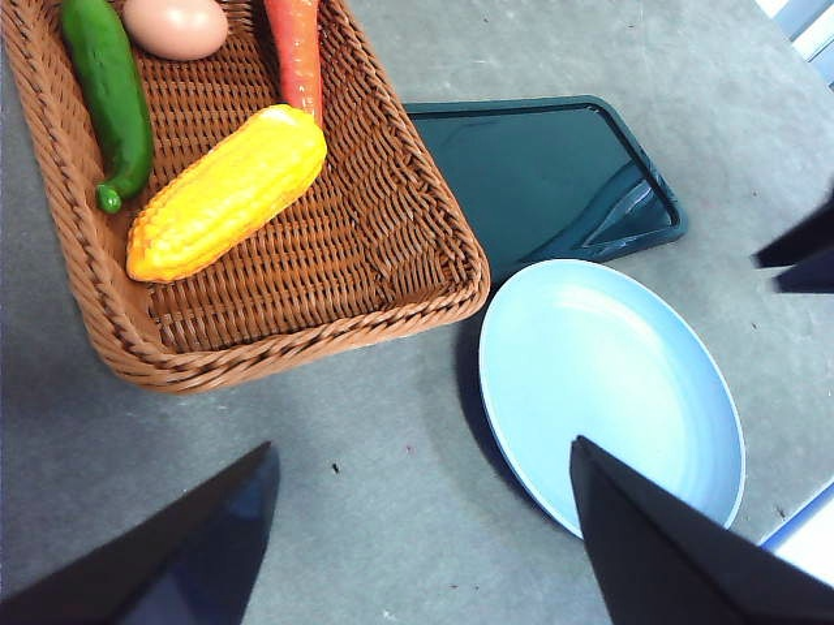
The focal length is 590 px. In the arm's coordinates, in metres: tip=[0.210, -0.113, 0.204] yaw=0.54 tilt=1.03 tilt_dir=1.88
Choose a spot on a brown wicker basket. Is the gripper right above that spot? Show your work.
Brown wicker basket: at (306, 356)
Where the gripper would land: (280, 611)
Error right in the picture ≈ -0.013 m (measured in the arm's xy plane; from this camera angle, the point appears right of the landing spot)
Error up in the picture ≈ 0.091 m
Picture right, in the arm's axes = (cos(yaw), sin(yaw)) = (cos(0.54), sin(0.54)) = (0.858, 0.514)
Picture up, in the arm's axes = (-sin(yaw), cos(yaw)) = (-0.514, 0.858)
Move = error right × picture right + error up × picture up = -0.013 × (0.858, 0.514) + 0.091 × (-0.514, 0.858) = (-0.058, 0.071) m
New position = tip + move = (0.210, -0.113) + (-0.058, 0.071) = (0.152, -0.042) m
Distance to move = √((-0.058)² + 0.071²) = 0.092 m
Lined up (within 0.02 m)? 0.092 ≥ 0.02, so no
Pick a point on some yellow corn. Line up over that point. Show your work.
Yellow corn: at (228, 192)
Where the gripper would land: (280, 611)
Error right in the picture ≈ -0.062 m
Error up in the picture ≈ 0.175 m
Picture right, in the arm's axes = (cos(yaw), sin(yaw)) = (cos(0.54), sin(0.54)) = (0.858, 0.514)
Picture up, in the arm's axes = (-sin(yaw), cos(yaw)) = (-0.514, 0.858)
Move = error right × picture right + error up × picture up = -0.062 × (0.858, 0.514) + 0.175 × (-0.514, 0.858) = (-0.143, 0.118) m
New position = tip + move = (0.210, -0.113) + (-0.143, 0.118) = (0.067, 0.005) m
Distance to move = √((-0.143)² + 0.118²) = 0.185 m
Lined up before moving (within 0.02 m)? 0.185 ≥ 0.02, so no
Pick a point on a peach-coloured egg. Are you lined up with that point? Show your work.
Peach-coloured egg: at (176, 26)
Where the gripper would land: (280, 611)
Error right in the picture ≈ -0.114 m
Error up in the picture ≈ 0.298 m
Picture right, in the arm's axes = (cos(yaw), sin(yaw)) = (cos(0.54), sin(0.54)) = (0.858, 0.514)
Picture up, in the arm's axes = (-sin(yaw), cos(yaw)) = (-0.514, 0.858)
Move = error right × picture right + error up × picture up = -0.114 × (0.858, 0.514) + 0.298 × (-0.514, 0.858) = (-0.251, 0.197) m
New position = tip + move = (0.210, -0.113) + (-0.251, 0.197) = (-0.041, 0.084) m
Distance to move = √((-0.251)² + 0.197²) = 0.319 m
Lined up (within 0.02 m)? 0.319 ≥ 0.02, so no
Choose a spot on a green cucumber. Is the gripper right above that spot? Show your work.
Green cucumber: at (111, 91)
Where the gripper would land: (280, 611)
Error right in the picture ≈ -0.131 m
Error up in the picture ≈ 0.234 m
Picture right, in the arm's axes = (cos(yaw), sin(yaw)) = (cos(0.54), sin(0.54)) = (0.858, 0.514)
Picture up, in the arm's axes = (-sin(yaw), cos(yaw)) = (-0.514, 0.858)
Move = error right × picture right + error up × picture up = -0.131 × (0.858, 0.514) + 0.234 × (-0.514, 0.858) = (-0.233, 0.133) m
New position = tip + move = (0.210, -0.113) + (-0.233, 0.133) = (-0.023, 0.020) m
Distance to move = √((-0.233)² + 0.133²) = 0.268 m
Lined up (within 0.02 m)? 0.268 ≥ 0.02, so no
